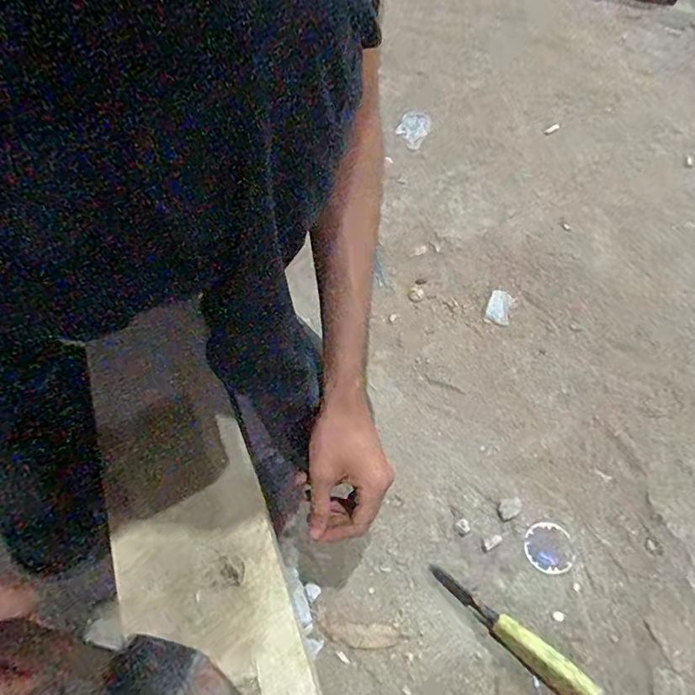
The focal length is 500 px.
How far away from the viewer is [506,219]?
79.1 cm

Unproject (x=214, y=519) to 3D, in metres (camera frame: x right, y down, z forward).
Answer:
(-0.120, 0.155, 0.452)

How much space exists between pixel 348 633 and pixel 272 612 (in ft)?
0.466

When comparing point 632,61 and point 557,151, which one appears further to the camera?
point 632,61

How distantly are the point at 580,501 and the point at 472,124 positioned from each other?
68.5cm

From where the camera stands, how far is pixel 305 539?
0.553m

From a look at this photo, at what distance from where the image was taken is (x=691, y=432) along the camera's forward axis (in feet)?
1.976

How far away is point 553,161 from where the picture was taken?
86.9 cm

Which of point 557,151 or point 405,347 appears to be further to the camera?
point 557,151

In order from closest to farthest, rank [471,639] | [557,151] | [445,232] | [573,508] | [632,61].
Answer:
1. [471,639]
2. [573,508]
3. [445,232]
4. [557,151]
5. [632,61]

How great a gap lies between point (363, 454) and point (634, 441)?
0.364 m

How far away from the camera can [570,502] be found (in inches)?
22.67

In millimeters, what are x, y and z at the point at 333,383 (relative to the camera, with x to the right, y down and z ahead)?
(-13, 32, 453)

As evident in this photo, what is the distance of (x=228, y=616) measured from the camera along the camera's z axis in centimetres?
41.0

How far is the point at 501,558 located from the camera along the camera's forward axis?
552 millimetres

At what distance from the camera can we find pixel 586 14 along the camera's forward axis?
1120 mm

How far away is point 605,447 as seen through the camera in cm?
60.3

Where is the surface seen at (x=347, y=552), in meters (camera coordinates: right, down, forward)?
(0.000, 0.225, 0.550)

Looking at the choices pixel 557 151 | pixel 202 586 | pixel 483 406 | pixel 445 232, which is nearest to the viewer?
pixel 202 586

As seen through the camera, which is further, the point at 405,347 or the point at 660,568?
the point at 405,347

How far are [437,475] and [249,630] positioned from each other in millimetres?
280

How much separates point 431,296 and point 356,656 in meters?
0.462

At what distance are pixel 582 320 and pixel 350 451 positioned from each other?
424 mm
